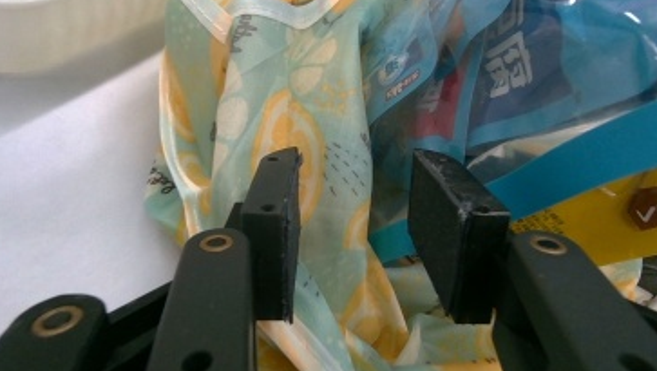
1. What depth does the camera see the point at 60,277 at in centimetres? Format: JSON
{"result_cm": 11.0}
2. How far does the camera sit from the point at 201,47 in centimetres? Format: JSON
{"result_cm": 11.6}
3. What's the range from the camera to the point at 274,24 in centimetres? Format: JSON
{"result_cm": 11.8}
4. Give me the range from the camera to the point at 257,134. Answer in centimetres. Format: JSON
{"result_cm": 10.1}
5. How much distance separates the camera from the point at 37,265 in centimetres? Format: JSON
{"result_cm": 10.8}
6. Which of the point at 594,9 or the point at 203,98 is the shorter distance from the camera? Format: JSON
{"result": "point at 594,9"}
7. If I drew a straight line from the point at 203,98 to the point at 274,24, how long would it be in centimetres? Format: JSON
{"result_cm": 3.2}
